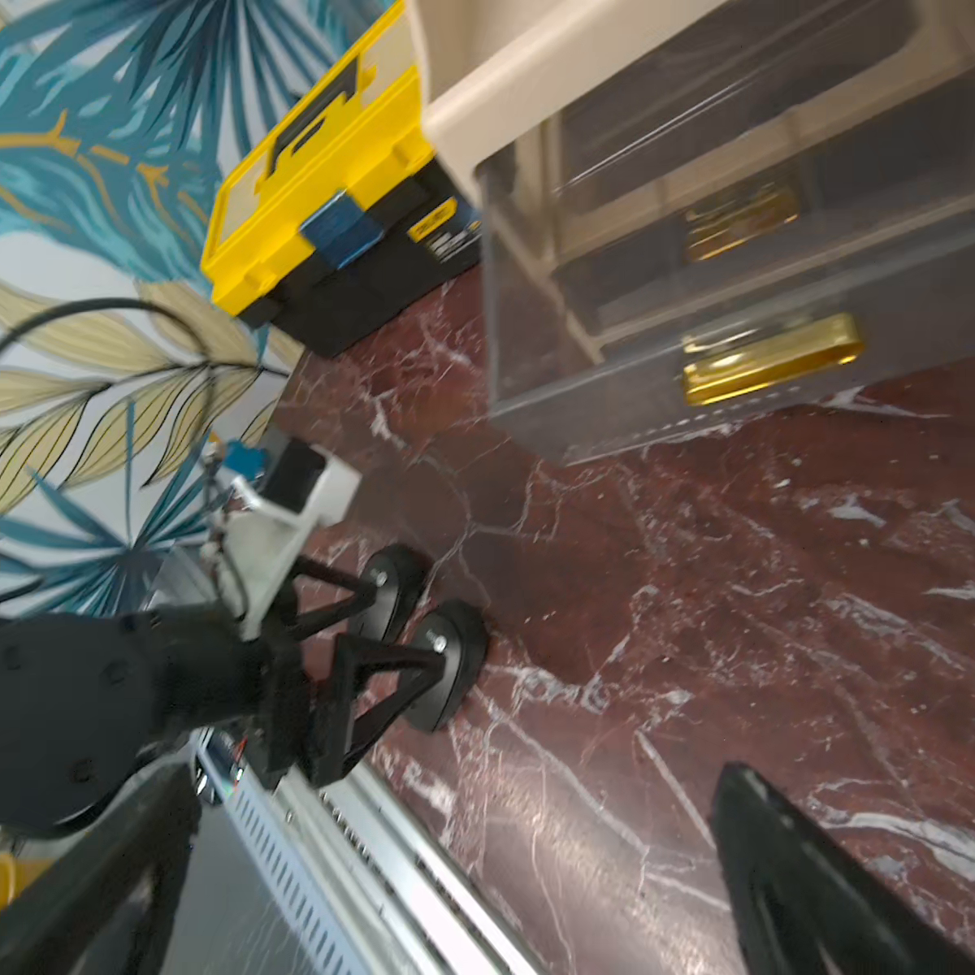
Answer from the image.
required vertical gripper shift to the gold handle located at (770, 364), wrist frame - 4.3 centimetres up
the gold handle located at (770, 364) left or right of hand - right
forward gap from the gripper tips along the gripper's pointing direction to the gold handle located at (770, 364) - 10.1 centimetres
